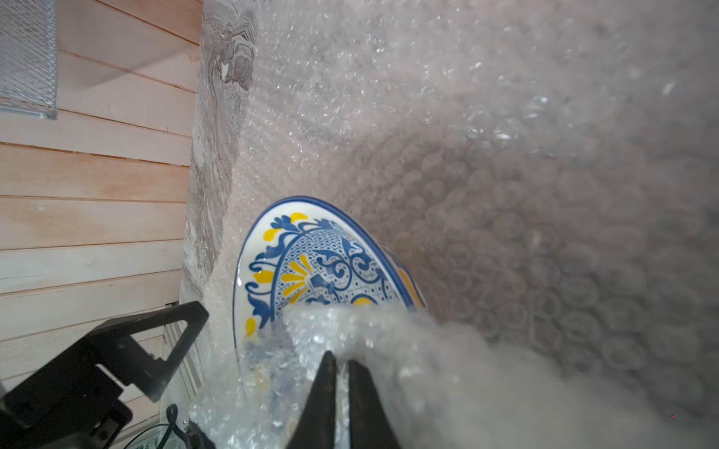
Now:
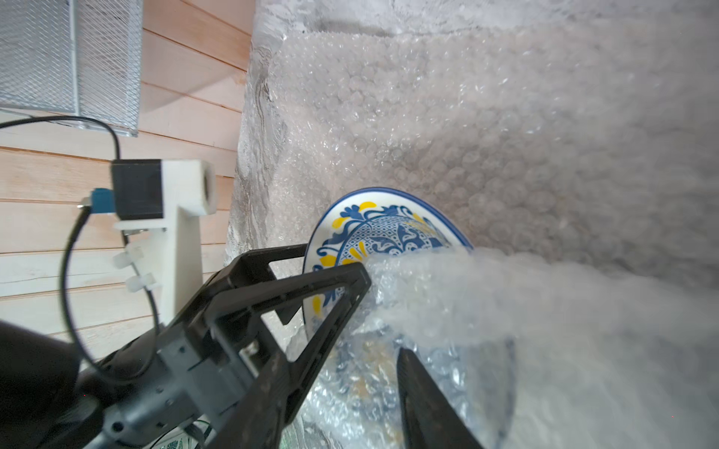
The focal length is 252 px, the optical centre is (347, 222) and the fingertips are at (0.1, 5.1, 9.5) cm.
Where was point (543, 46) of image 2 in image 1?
[530, 21]
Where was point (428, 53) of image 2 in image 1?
[393, 20]
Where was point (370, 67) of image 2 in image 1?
[328, 37]
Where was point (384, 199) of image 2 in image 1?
[314, 212]
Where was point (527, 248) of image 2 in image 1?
[487, 278]
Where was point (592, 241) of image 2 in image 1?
[563, 281]
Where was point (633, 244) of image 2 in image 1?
[610, 291]
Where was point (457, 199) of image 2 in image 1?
[413, 209]
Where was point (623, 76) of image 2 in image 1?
[627, 72]
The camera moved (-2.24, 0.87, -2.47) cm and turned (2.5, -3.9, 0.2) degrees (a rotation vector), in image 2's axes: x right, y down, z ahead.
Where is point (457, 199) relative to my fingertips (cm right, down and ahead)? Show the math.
Same point in image 1: (413, 209)
Lens distortion: small
Without the rotation = (413, 209) rotated by (-2.5, 3.9, -0.2) degrees = (432, 220)
Disparity in x = 432 − 457 = -25 px
Pixels from centre = 432 − 347 = 85 px
Depth = (focal length × move right − pixels from centre × move ahead) / disparity = (252 × (-2.24) − 85 × (-2.47)) / (-25) = (-564.48 − (-209.95)) / (-25) = -354.53 / (-25) = 14.2 cm
Right of the camera = (x − centre x) × depth / focal length = (457 − 347) × 14.2 / 252 = 6.2 cm
Down from the camera = (y − centre y) × depth / focal length = (199 − 222) × 14.2 / 252 = -1.3 cm
Offset = (right, down, depth) − fingertips = (6.2, -1.3, 14.2) − (0.1, 5.1, 9.5) = (6.1, -6.4, 4.7) cm
Between the fingers? no
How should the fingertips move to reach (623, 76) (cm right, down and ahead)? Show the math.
Same point in image 1: (627, 72)
Lens distortion: small, but non-square pixels can throw off triangulation
Depth by eye ≈ 9.8 cm
Right of the camera ≈ 10.8 cm
Down from the camera ≈ -5.3 cm
Offset = (right, down, depth) − fingertips = (10.8, -5.3, 9.8) − (0.1, 5.1, 9.5) = (10.7, -10.4, 0.3) cm
Between the fingers? no
